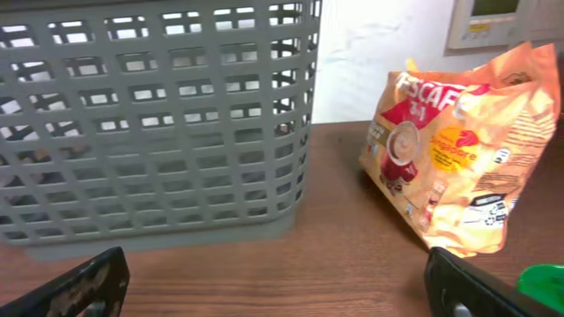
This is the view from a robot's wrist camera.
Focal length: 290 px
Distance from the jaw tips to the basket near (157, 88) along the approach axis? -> About 14.6 cm.
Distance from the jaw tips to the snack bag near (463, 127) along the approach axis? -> About 16.9 cm.
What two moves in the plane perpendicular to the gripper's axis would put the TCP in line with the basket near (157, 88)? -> 9.4 cm to the left; 2.9 cm up.
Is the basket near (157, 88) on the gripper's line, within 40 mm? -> No.
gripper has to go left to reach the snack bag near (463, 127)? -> No.
